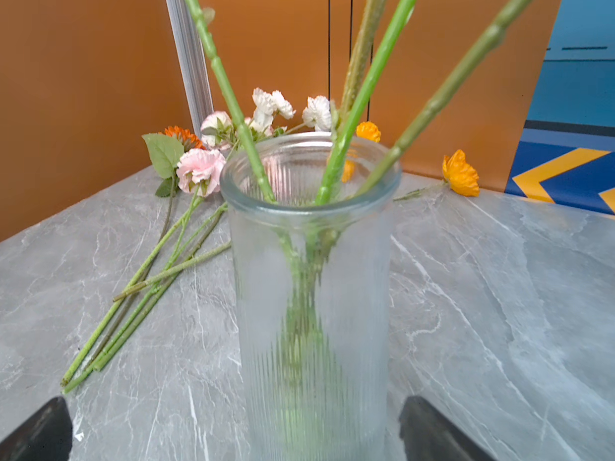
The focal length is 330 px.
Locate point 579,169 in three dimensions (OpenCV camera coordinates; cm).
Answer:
(31.6, -7.0, 48.4)

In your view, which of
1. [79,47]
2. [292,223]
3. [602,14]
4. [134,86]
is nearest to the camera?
[292,223]

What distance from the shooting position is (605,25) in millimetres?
411

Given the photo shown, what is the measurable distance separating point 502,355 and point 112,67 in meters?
0.715

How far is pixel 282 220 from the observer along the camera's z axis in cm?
10.9

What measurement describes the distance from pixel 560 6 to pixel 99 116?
0.693m

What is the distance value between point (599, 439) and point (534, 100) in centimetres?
35.3

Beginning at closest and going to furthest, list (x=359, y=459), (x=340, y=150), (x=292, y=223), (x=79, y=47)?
(x=292, y=223)
(x=340, y=150)
(x=359, y=459)
(x=79, y=47)

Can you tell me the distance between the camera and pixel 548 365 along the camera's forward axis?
0.302 m

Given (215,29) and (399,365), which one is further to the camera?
(215,29)

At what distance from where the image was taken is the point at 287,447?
0.178 metres

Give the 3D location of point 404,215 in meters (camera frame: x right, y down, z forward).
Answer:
(0.117, -0.018, 0.466)

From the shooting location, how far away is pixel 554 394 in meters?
0.283

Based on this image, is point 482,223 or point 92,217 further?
point 92,217

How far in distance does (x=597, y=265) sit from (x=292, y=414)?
36.0cm

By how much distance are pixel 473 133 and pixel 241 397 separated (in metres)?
0.452

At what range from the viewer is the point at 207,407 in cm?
26.1

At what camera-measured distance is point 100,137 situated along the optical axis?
1.966ft

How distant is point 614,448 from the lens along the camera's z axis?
257mm

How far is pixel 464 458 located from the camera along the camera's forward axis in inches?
3.10

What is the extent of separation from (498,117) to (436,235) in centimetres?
18.6

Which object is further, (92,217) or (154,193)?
(154,193)

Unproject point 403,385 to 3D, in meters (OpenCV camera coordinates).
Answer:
(0.069, 0.112, 0.283)
